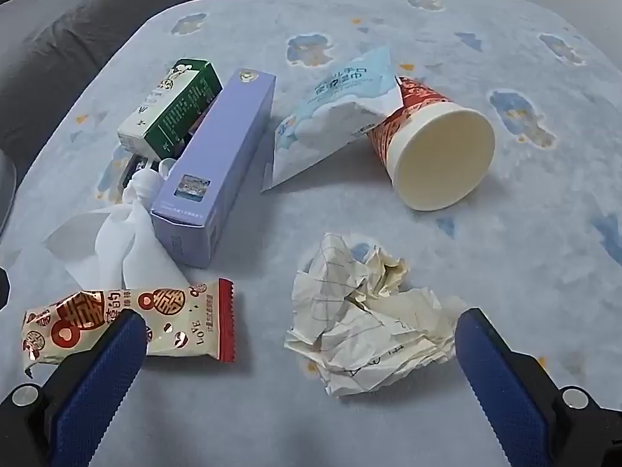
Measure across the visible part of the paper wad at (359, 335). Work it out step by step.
True span ≈ 6.9 cm
Endpoints: (325, 385), (407, 267)
Span in pixels = √((407 − 325)² + (385 − 267)²) = 144 px
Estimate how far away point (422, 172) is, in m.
0.218
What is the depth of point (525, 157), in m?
0.265
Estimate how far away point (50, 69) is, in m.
0.596
